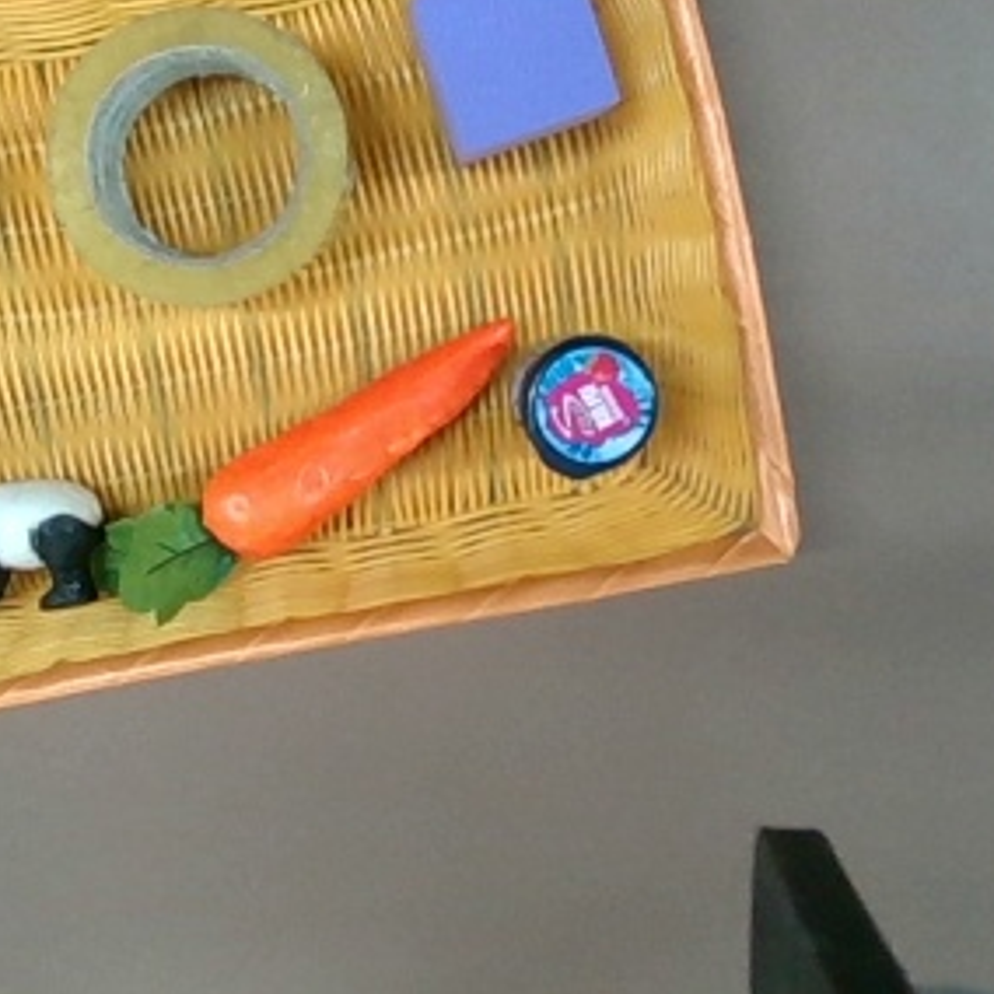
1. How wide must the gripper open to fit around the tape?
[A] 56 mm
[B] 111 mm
[B] 111 mm
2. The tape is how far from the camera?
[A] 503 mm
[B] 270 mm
[A] 503 mm
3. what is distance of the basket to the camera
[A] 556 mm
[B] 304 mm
[A] 556 mm
